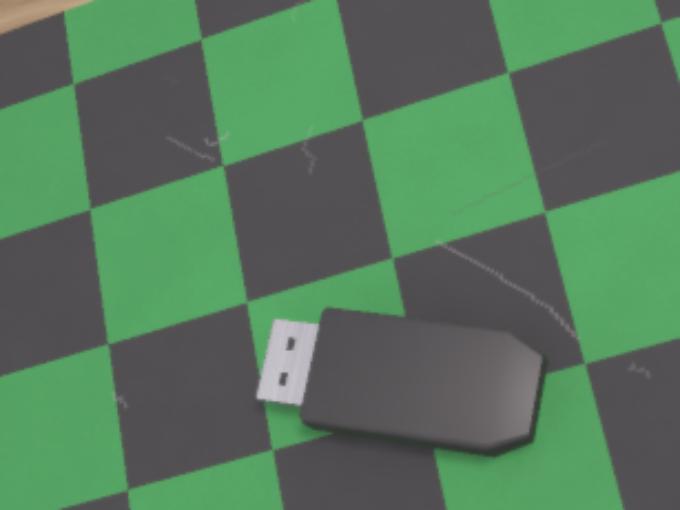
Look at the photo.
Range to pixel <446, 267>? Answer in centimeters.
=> 22.6 cm
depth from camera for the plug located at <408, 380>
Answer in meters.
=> 0.213 m
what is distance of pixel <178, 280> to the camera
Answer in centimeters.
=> 24.2 cm
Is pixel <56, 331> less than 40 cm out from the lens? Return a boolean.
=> true
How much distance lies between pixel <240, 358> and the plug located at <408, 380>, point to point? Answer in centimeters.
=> 3.5 cm
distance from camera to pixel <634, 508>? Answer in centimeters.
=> 20.3 cm
